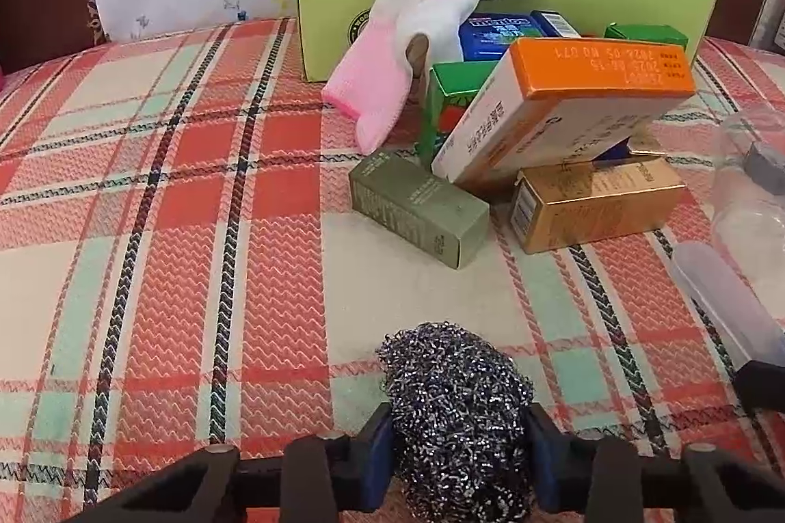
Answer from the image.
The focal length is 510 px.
Input: Which is the closer of the two, the white-and-pink knitted glove or the open light-green cardboard box near (344, 6)?
Output: white-and-pink knitted glove
Input: Which is the closer of the two, the dark tangled steel-wool scouring ball or the olive-green slim box near (420, 204)?
Output: dark tangled steel-wool scouring ball
Input: Which is the closer of the two, the orange-and-white flat cardboard box near (563, 101) or the gold rectangular box near (593, 201)?
Output: orange-and-white flat cardboard box
Input: Give the true size of the olive-green slim box near (420, 204) along its longest axis. Answer in mm.
Output: 65
Input: the olive-green slim box near (420, 204), width
Answer in mm.
Output: 29
Input: What's the distance to the plaid-clothed tabletop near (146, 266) from the camera position? Answer in mm.
Output: 194
